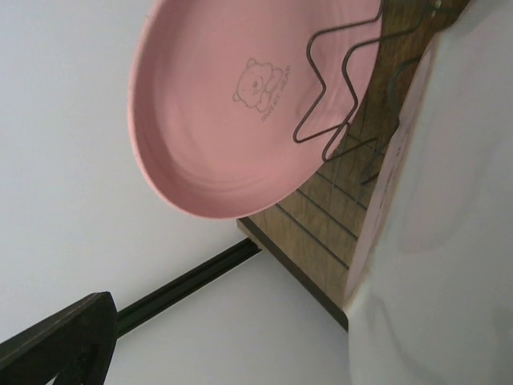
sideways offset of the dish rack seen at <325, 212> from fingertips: right by 8.0 cm
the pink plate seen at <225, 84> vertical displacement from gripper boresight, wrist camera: up by 5.1 cm
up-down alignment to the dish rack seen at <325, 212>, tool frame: down by 11.3 cm
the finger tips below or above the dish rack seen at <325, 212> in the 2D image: below
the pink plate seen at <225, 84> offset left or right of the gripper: left by 2.3 cm
